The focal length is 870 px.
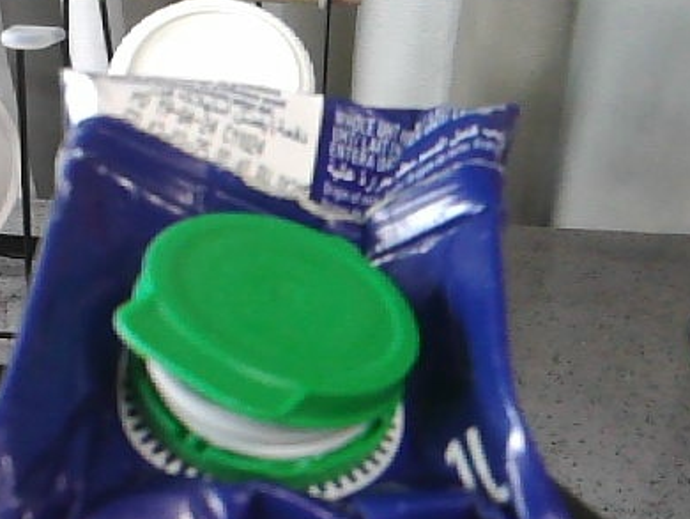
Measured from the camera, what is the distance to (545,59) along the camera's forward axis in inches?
21.41

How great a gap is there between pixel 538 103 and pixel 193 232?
0.497 metres

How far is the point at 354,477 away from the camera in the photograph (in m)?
0.083

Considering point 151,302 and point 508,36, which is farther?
point 508,36

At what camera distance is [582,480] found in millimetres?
359

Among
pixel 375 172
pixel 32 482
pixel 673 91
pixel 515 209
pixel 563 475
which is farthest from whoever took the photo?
pixel 515 209

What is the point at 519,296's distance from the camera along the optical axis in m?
0.484

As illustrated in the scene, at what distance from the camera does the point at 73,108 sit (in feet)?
0.321

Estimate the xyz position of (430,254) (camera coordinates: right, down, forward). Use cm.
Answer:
(0.9, -0.1, 9.5)

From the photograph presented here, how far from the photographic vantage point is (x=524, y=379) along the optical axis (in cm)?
41.3

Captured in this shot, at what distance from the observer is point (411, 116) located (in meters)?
0.102

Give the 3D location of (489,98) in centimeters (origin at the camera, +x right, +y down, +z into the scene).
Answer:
(8.8, -9.9, 54.5)

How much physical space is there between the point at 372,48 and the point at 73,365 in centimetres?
46.6

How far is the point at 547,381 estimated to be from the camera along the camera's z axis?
16.25 inches

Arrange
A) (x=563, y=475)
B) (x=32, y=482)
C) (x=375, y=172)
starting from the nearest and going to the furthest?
(x=32, y=482), (x=375, y=172), (x=563, y=475)

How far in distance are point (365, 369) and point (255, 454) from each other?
0.013 meters

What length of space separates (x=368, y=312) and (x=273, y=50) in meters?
0.239

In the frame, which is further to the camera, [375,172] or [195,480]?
[375,172]

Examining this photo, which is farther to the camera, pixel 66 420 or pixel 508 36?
pixel 508 36

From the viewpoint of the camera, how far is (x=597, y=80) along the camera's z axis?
53.0 cm

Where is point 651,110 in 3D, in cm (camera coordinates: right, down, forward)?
(17.9, -8.7, 52.8)
